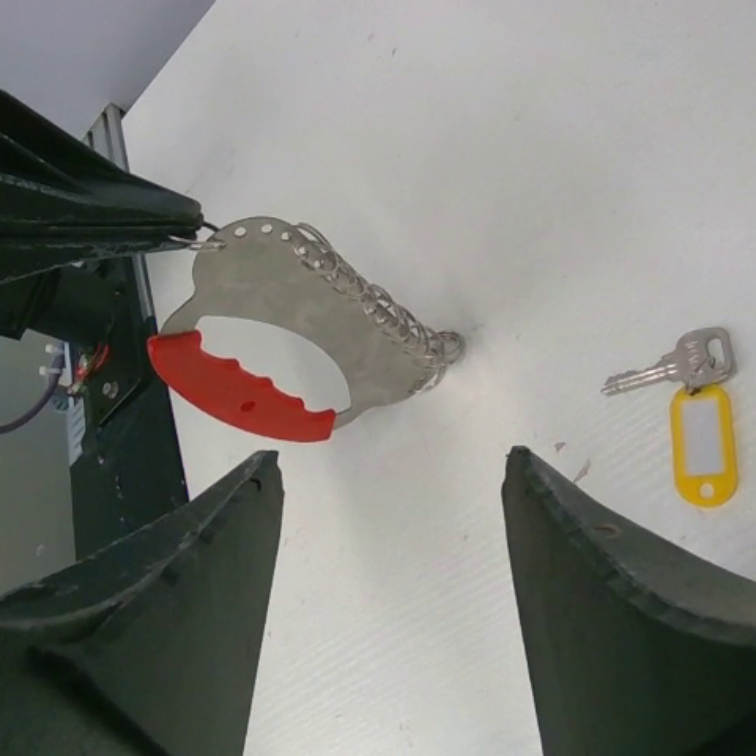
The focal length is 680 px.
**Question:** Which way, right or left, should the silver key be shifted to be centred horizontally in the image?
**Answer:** left

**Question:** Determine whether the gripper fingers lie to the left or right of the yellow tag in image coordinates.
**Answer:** left

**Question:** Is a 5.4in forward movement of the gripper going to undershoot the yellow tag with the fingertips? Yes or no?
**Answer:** no

